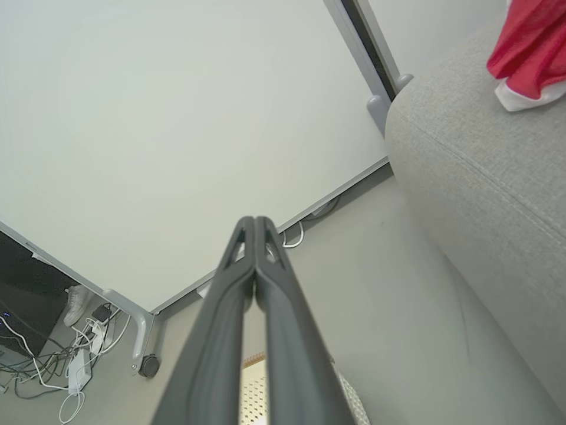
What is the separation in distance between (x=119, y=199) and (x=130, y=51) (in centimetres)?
36.2

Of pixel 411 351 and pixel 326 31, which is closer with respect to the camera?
pixel 411 351

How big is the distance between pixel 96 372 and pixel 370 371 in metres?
1.100

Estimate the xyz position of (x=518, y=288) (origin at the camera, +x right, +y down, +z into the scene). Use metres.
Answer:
(0.186, 0.060, 0.238)

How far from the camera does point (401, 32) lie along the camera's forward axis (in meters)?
0.634

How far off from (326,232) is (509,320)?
0.564m

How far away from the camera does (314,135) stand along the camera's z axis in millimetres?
726

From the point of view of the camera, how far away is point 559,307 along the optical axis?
198mm

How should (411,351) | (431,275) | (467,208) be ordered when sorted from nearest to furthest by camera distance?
(467,208) → (411,351) → (431,275)

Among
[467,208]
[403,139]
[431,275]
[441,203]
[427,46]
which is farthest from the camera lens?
[427,46]

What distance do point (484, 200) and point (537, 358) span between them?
14.8 cm

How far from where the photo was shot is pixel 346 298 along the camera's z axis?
0.666 m

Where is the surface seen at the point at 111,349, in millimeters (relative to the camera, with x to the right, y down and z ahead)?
(-708, 568, 1122)

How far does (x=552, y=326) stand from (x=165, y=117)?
699 mm

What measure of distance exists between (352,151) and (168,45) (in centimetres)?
49.6

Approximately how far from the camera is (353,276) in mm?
695

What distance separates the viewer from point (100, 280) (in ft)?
2.826

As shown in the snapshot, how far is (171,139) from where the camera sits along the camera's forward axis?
26.40 inches

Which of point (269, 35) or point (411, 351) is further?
point (269, 35)

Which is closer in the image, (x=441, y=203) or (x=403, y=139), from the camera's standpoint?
(x=441, y=203)

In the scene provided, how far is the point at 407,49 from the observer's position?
2.154ft

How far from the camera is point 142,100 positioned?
2.015 feet

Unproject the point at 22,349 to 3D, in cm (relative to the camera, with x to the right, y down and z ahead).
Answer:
(-134.8, 71.5, 133.8)
